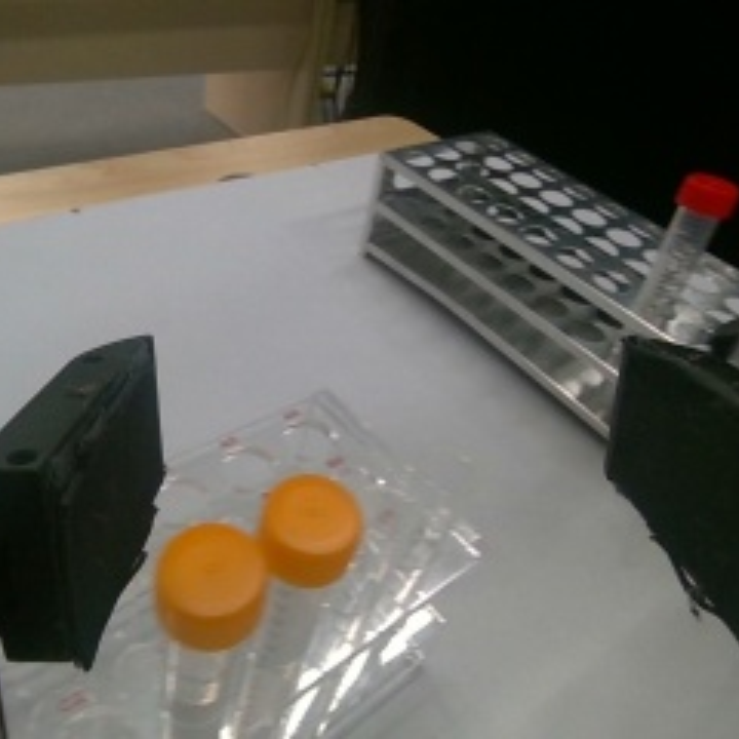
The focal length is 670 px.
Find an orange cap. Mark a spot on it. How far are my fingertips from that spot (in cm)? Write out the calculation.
Where the fingertips would meet: pixel (376, 381), depth ≈ 11.2 cm
Orange cap: pixel (210, 577), depth ≈ 11.9 cm
Forward = object depth - fingertip depth = 11.9 - 11.2 = 0.7 cm
Right of the fingertips ≈ -2.9 cm
Down from the fingertips ≈ 3.5 cm
Distance = √(forward² + right² + down²) = √(0.7² + (-2.9)² + 3.5²) = 4.6 cm
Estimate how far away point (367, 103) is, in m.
1.550
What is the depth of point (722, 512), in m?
0.077
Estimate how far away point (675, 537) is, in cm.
8.6
